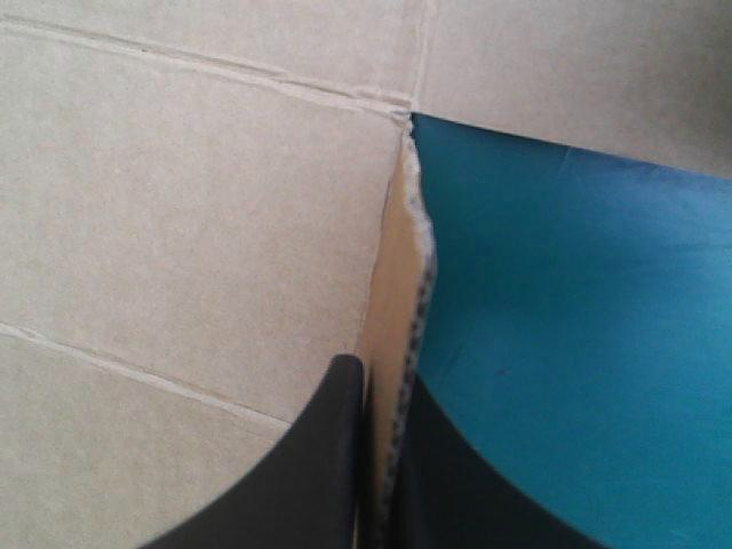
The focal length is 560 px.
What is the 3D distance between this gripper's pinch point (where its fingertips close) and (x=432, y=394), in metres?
0.051

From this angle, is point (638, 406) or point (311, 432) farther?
point (638, 406)

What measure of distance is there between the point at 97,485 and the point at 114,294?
0.083 metres

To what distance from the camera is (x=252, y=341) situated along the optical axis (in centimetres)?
18.1

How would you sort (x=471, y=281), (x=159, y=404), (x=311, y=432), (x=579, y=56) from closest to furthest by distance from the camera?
(x=311, y=432) → (x=579, y=56) → (x=471, y=281) → (x=159, y=404)

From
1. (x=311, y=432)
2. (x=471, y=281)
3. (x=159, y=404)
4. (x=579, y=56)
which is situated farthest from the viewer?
(x=159, y=404)

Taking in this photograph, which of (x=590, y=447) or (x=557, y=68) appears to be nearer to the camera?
(x=557, y=68)

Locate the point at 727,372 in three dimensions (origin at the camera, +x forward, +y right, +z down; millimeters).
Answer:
(144, 92, 31)

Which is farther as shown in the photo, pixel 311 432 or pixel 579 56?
pixel 579 56

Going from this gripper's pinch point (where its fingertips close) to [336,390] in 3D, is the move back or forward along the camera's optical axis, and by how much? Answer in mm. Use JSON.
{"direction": "back", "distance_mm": 22}

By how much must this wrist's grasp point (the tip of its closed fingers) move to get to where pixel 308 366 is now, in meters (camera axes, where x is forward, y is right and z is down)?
(0.055, -0.019, 0.005)

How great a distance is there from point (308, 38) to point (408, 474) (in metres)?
0.114

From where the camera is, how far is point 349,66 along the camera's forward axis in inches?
5.84

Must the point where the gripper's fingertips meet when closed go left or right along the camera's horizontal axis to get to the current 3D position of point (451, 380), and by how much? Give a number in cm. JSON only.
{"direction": "right", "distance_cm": 2.4}

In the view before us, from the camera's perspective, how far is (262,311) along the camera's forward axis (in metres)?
0.177

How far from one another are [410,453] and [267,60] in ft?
0.372

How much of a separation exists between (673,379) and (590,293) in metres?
0.031

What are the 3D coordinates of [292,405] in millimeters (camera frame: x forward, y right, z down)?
(184, -23, 51)

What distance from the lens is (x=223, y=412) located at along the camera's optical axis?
0.192 meters

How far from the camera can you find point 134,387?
0.200 m

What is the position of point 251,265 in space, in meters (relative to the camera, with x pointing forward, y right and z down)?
(0.173, -0.035, 0.006)

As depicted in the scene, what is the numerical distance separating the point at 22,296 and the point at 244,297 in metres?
0.087

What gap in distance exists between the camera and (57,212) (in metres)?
0.187

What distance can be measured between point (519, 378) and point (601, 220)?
49 mm

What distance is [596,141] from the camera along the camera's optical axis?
137 mm

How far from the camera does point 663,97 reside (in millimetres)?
130

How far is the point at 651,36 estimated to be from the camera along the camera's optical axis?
128 millimetres
